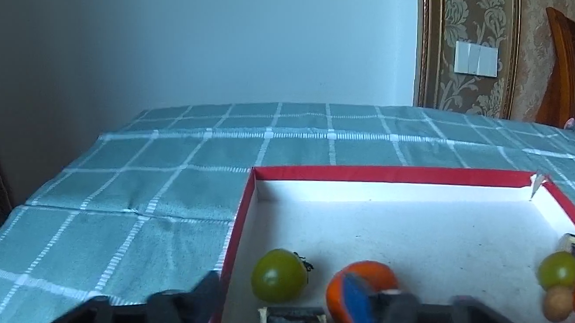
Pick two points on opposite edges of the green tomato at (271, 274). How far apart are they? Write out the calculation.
True size ≈ 3.4 cm
Edge pixels: (253, 269), (306, 285)
Apparent size = √((306 − 253)² + (285 − 269)²) = 55 px
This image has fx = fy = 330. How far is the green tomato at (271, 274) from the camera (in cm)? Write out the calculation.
Distance = focal length × true size ÷ apparent size = 330 × 3.4 ÷ 55 = 20.4 cm
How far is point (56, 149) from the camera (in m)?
0.742
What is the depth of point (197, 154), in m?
0.412
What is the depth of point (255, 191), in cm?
29.3
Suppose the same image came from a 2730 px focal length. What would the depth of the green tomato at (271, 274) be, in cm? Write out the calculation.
Distance = focal length × true size ÷ apparent size = 2730 × 3.4 ÷ 55 = 168.8 cm
